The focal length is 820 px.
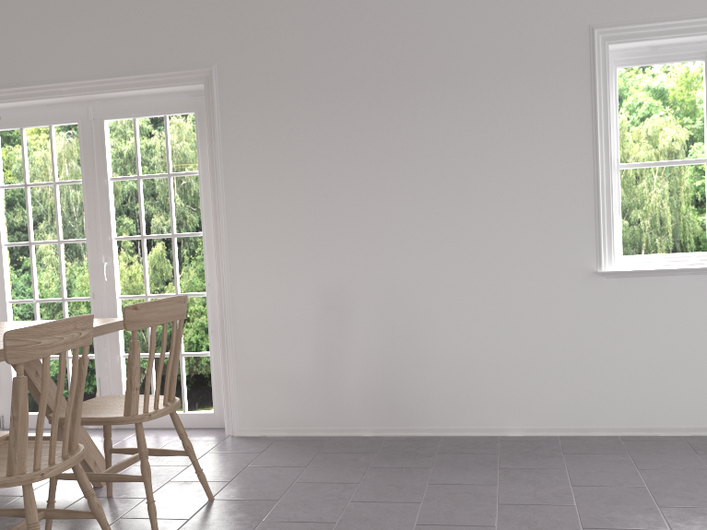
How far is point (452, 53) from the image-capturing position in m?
4.32

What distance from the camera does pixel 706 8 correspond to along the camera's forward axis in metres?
4.09

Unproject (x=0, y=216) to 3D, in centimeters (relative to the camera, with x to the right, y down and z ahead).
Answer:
(-220, -31, 506)

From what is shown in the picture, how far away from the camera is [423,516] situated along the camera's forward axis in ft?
10.4

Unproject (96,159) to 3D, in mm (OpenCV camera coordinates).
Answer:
(-1556, -635, 4928)

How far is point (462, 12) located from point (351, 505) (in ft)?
8.40

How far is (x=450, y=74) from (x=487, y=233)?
86 cm

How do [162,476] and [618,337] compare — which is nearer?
[162,476]

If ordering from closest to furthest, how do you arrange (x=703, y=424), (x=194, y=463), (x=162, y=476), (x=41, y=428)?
(x=41, y=428)
(x=194, y=463)
(x=162, y=476)
(x=703, y=424)

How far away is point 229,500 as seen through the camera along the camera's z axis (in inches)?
137

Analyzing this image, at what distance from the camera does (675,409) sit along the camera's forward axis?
13.8ft

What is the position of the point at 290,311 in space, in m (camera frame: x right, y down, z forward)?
(-0.35, 0.26, 4.54)

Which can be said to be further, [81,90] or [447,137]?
[81,90]

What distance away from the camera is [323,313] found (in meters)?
4.51

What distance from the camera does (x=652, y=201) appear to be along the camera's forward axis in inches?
172

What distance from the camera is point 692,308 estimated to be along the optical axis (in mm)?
4161

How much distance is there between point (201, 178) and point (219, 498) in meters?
2.03

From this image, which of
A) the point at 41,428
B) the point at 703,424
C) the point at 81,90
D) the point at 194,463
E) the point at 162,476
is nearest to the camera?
the point at 41,428

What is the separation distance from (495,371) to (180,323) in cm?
181

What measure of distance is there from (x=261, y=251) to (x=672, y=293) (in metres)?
2.17

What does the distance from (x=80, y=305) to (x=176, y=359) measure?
1920 mm

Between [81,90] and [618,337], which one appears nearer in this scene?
[618,337]

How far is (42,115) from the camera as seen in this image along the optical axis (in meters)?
4.98
